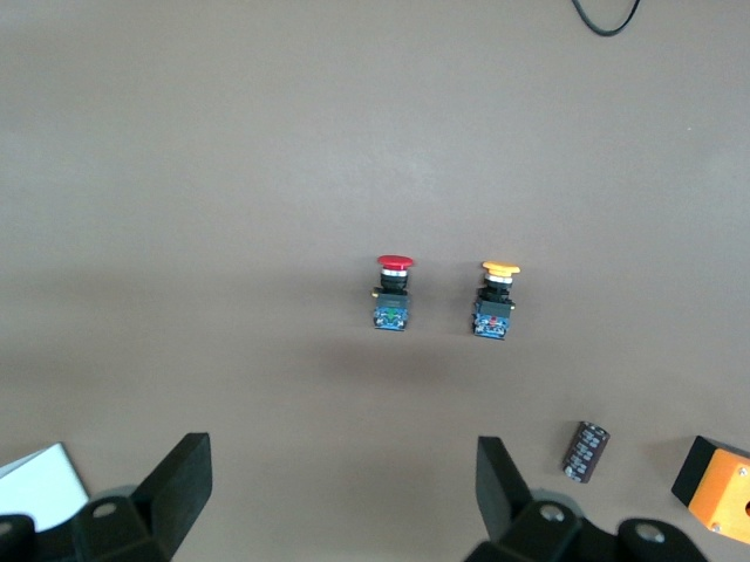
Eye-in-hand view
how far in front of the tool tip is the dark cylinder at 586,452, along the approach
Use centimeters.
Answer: 31.3 cm
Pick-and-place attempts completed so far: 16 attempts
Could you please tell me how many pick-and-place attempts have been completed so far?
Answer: So far, 16 attempts have been completed.
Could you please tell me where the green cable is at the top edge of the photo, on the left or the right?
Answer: The cable is dark, not green, and it's on the right.
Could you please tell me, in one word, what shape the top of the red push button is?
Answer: Round
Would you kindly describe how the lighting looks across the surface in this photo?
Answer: The lighting is soft and fairly even, with faint, diffuse shadows on the surface.
